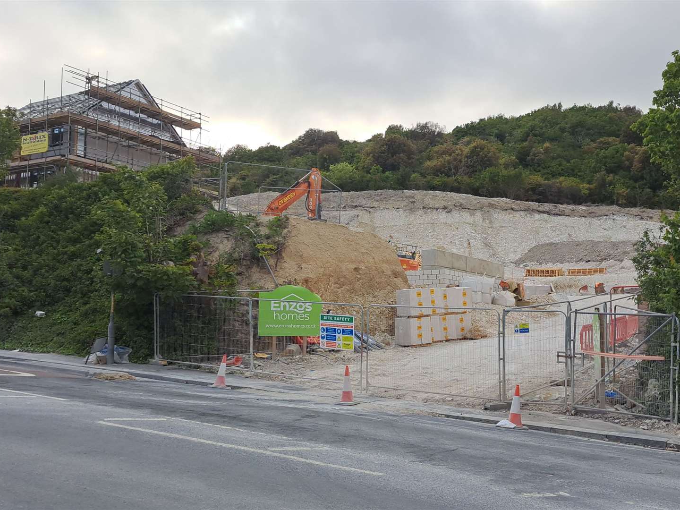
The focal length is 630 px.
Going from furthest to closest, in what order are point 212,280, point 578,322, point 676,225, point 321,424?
point 578,322 > point 212,280 > point 676,225 > point 321,424

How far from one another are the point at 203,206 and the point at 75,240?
564cm

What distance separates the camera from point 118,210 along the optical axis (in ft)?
63.2

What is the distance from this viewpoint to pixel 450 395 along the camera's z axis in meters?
13.6

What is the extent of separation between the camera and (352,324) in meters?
15.8

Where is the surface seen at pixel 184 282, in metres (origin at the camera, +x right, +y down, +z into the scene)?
(-4.55, 0.79, 18.49)

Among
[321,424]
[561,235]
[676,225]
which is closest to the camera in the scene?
[321,424]

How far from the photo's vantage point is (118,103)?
43.1 metres

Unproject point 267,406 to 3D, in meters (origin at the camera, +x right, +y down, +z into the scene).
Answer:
(-1.37, 2.88, 11.99)

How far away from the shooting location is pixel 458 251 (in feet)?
202

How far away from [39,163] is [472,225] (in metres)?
42.2

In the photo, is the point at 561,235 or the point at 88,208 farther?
the point at 561,235

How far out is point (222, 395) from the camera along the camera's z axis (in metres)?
13.6

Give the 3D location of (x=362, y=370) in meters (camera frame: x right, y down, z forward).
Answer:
(0.59, 3.03, 16.57)

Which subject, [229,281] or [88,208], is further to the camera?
[88,208]

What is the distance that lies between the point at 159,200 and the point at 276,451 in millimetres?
15333

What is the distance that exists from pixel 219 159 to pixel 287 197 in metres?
21.6

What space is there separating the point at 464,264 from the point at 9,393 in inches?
1053

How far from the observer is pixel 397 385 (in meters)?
15.4

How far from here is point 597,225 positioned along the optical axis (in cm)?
6638

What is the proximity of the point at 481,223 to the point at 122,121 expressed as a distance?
38294 millimetres

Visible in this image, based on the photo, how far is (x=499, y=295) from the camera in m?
28.1

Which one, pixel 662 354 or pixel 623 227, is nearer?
pixel 662 354
